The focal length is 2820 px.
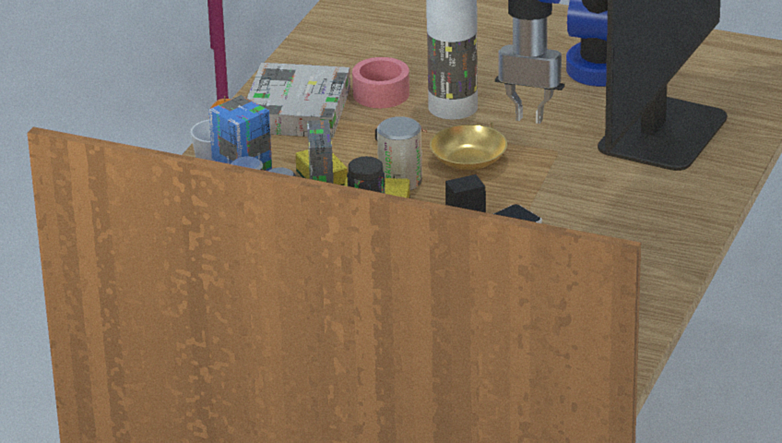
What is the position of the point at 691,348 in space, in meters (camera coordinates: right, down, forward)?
(0.624, 0.264, 5.855)

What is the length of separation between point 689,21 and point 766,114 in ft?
0.738

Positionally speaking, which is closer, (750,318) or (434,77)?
(434,77)

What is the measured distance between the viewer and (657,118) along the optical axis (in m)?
4.881

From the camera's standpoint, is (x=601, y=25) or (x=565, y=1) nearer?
(x=601, y=25)

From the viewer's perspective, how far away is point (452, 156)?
4849 millimetres

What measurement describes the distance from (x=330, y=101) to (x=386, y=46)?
293 millimetres

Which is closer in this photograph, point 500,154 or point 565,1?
point 500,154

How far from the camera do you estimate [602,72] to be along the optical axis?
5.032 metres

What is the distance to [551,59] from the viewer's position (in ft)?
14.943

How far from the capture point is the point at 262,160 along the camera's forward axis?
466.4 centimetres

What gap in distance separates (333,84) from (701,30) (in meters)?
0.656

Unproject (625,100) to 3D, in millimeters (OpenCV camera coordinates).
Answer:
(390, -201, 4677)

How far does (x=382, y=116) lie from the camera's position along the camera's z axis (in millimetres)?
4979

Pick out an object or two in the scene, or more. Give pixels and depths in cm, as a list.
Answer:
- bowl [468, 146]: 487.4 cm

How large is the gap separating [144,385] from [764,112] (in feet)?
4.031

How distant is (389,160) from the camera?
4.726 m

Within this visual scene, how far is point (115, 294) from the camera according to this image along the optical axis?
14.590ft
